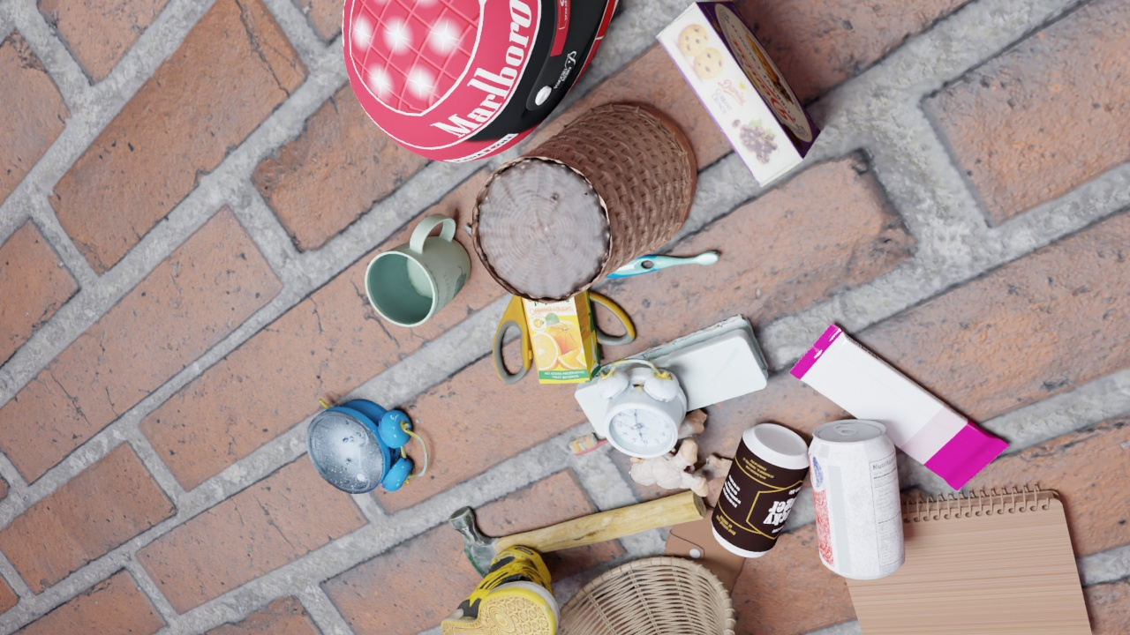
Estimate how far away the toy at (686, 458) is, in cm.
87.4
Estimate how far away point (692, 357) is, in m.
0.808
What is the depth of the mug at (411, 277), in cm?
87.0
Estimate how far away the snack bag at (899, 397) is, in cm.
78.2
